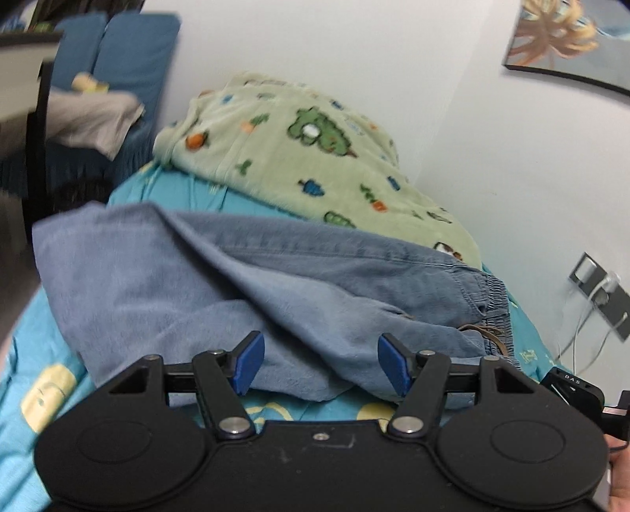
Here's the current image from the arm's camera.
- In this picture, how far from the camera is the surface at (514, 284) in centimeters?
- 74.9 cm
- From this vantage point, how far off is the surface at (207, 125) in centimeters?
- 59.5 cm
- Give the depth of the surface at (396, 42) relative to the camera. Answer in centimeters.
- 94.3 cm
